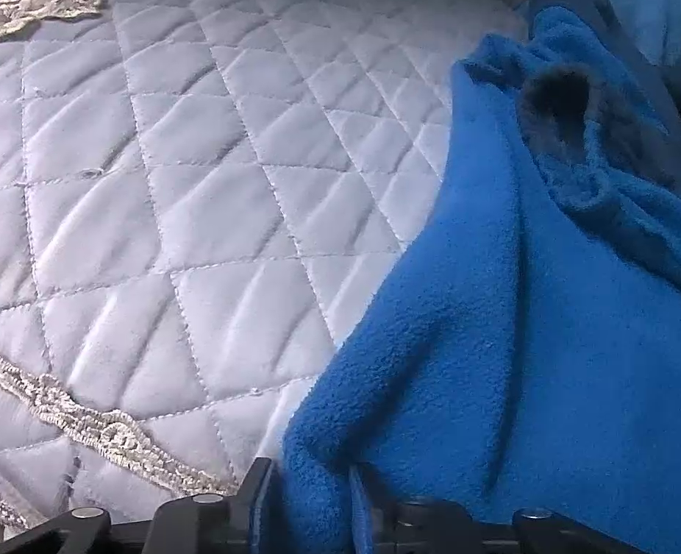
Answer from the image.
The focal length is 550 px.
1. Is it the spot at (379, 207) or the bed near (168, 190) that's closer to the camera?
The bed near (168, 190).
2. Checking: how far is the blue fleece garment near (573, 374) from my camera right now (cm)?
19 centimeters or so.
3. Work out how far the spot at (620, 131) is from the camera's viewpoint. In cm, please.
Roughly 27 centimeters from the viewpoint.
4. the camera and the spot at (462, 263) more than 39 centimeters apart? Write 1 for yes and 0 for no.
0
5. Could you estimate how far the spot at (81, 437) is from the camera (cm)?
13 centimeters, roughly.
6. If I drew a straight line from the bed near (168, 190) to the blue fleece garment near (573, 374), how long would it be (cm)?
That's roughly 16 centimeters.
